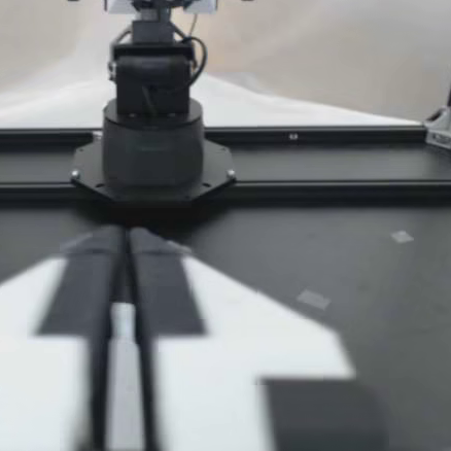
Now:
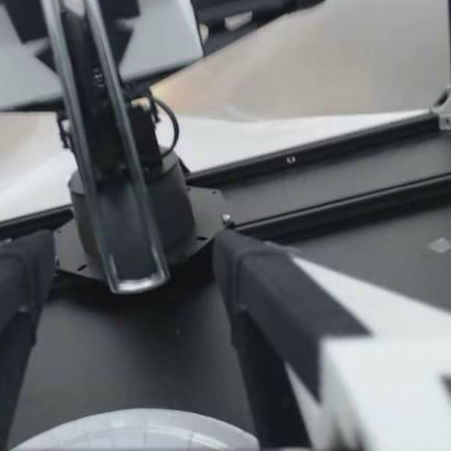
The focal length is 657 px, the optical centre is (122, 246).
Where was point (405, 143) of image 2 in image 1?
[393, 146]
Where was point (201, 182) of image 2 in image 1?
[214, 137]
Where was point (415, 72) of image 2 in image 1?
[418, 87]
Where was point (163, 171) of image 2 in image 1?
[187, 120]
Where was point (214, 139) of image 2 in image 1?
[229, 101]
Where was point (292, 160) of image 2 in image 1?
[295, 137]
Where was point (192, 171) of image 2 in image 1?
[207, 125]
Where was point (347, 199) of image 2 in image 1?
[334, 181]
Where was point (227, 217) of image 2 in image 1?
[231, 172]
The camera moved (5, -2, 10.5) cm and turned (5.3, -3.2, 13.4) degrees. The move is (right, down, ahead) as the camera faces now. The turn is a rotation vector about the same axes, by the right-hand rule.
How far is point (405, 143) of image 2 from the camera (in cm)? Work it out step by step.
In image 1: (393, 146)
Lens distortion: small
Corrected for the turn = (393, 146) rotated by (-5.3, 3.2, -13.4) degrees = (408, 141)
Disparity in x = 408 - 405 = 3 px, too small to triangulate
Estimated depth ≈ 80.8 cm
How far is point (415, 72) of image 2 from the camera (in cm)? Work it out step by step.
In image 1: (418, 87)
Lens distortion: small
Corrected for the turn = (418, 87) rotated by (-5.3, 3.2, -13.4) degrees = (417, 78)
Disparity in y = 78 - 72 = 6 px, too small to triangulate
Estimated depth ≈ 89.2 cm
